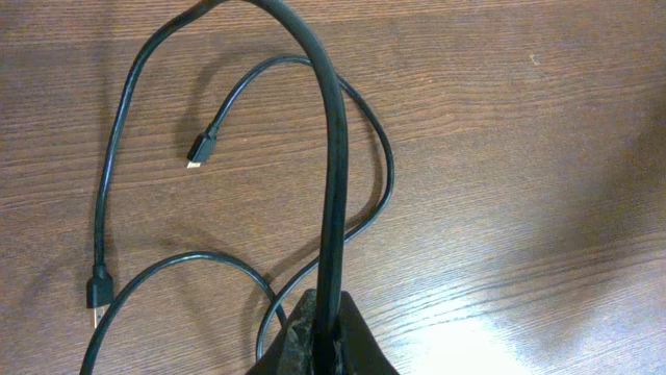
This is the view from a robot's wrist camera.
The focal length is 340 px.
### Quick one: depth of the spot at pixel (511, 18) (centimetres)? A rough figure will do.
31 cm.

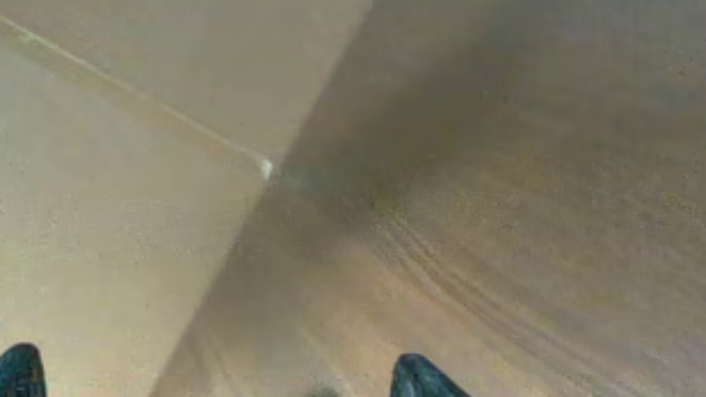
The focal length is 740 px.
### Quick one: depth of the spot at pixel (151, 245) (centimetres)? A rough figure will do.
85 cm.

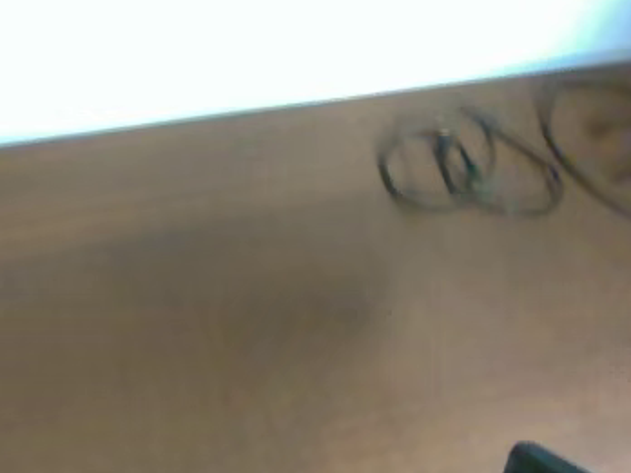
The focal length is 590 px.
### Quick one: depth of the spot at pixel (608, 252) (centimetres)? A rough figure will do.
70 cm.

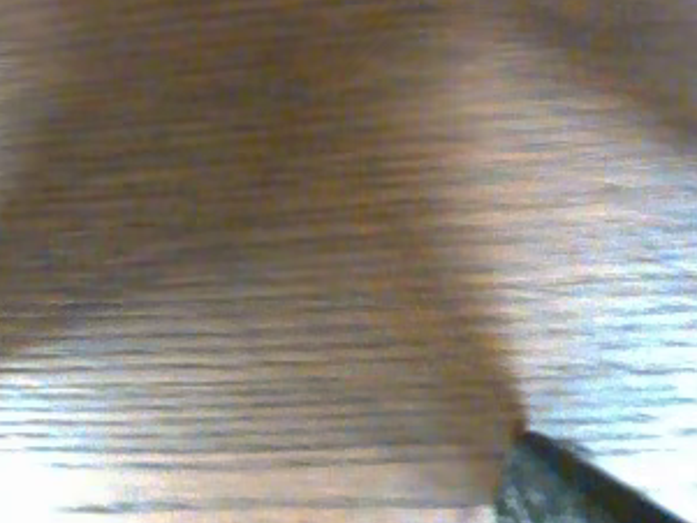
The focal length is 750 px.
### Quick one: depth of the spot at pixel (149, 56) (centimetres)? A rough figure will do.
8 cm.

